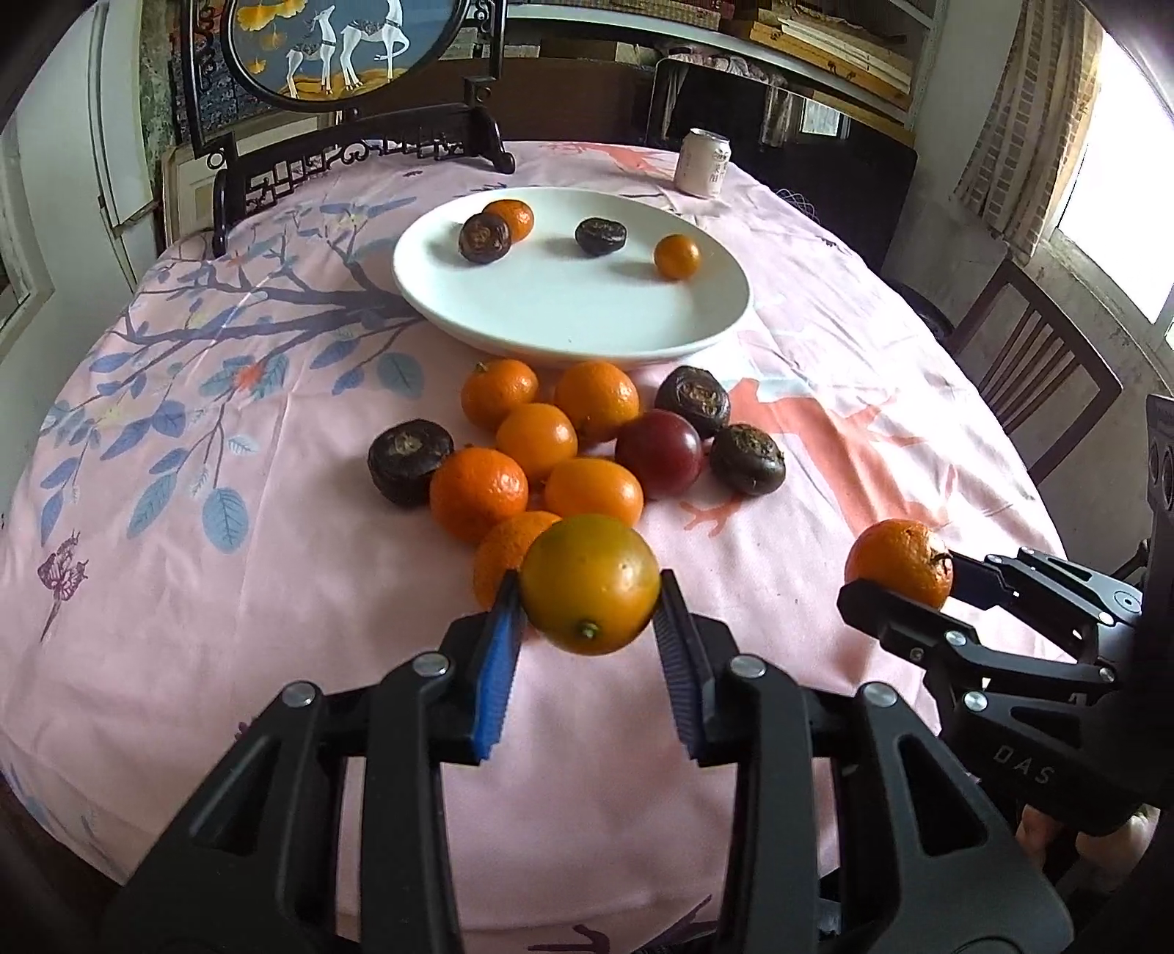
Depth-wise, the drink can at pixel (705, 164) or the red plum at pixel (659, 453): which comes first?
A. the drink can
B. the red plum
B
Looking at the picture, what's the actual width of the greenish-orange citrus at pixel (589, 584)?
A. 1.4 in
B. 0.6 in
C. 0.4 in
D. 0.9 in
A
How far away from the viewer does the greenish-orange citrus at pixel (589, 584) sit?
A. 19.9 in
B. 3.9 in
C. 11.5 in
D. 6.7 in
B
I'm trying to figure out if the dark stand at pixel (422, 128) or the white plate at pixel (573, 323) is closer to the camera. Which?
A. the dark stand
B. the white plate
B
